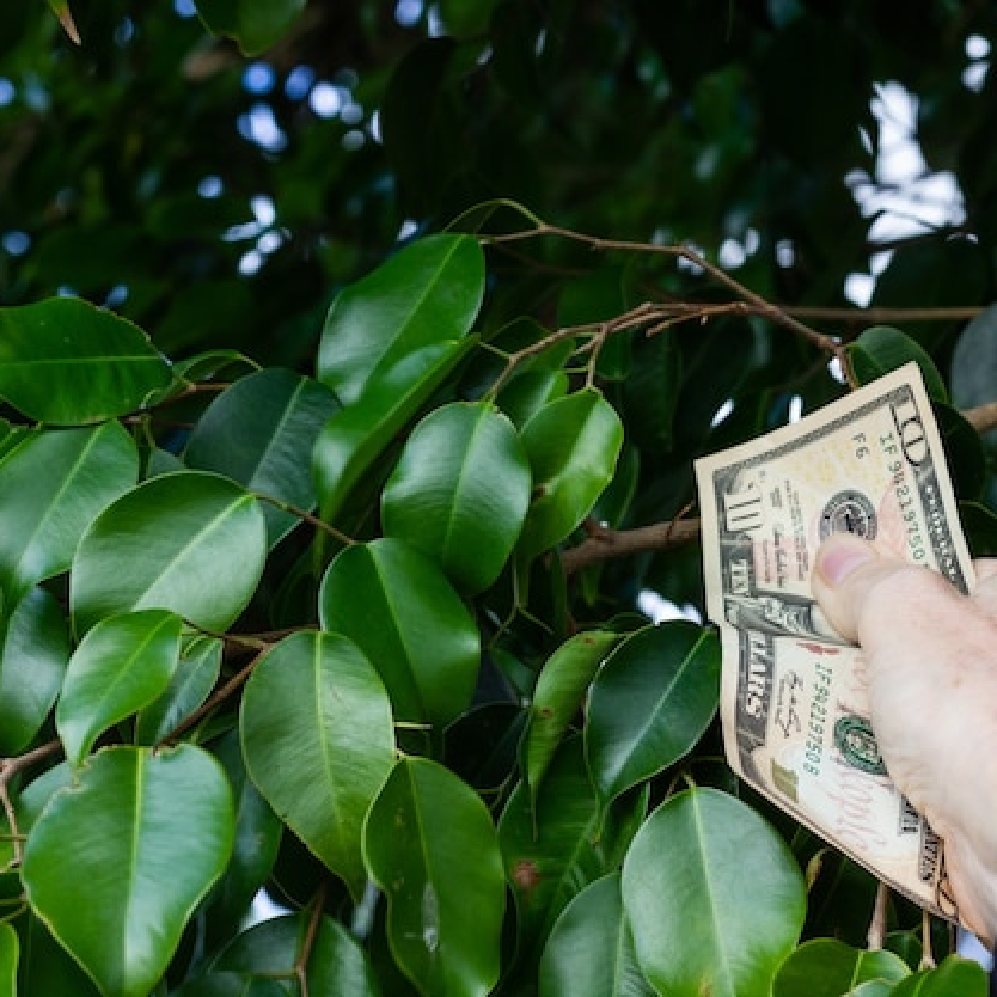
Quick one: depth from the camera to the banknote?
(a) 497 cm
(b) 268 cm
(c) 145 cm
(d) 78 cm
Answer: d
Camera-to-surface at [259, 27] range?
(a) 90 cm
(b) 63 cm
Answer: a
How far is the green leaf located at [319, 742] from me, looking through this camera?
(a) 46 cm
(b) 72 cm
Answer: b
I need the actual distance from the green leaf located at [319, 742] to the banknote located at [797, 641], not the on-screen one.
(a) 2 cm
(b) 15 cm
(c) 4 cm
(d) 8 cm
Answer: b
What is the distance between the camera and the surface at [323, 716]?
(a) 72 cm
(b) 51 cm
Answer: a
